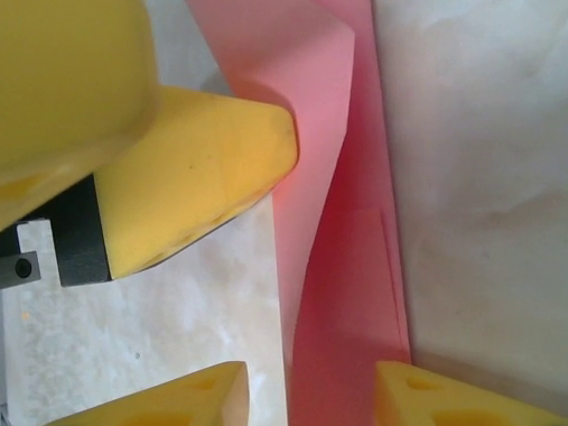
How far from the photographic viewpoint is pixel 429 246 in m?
0.089

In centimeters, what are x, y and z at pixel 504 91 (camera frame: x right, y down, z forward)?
(4.0, -2.2, 7.7)

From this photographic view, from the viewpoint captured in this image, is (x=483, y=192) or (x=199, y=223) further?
(x=199, y=223)

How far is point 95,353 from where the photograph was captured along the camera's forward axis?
0.867ft

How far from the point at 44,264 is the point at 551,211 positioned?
1.216 feet

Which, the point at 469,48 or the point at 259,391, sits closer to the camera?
the point at 469,48

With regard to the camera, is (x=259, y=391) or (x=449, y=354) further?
(x=259, y=391)

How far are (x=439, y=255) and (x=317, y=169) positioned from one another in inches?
1.38

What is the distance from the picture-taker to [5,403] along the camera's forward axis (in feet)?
1.929

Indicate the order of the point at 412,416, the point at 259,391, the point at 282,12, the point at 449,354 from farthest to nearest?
the point at 259,391 > the point at 282,12 > the point at 449,354 > the point at 412,416

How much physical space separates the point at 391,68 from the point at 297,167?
0.032 m

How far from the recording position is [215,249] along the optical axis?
0.506 feet

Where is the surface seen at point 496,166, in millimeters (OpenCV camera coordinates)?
(39, -8, 78)

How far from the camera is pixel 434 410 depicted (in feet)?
0.221

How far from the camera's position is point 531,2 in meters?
0.072

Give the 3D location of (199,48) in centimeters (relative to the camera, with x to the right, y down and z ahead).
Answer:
(-3.0, -5.8, 15.8)

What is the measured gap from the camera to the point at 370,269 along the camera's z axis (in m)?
0.099

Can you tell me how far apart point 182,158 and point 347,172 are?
0.131 ft

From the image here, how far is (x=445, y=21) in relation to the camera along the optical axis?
0.085 m

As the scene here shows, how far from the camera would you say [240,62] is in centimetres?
12.1

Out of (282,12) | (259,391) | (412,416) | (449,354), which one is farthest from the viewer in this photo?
(259,391)

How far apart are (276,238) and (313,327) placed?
28 millimetres

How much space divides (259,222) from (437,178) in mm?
61
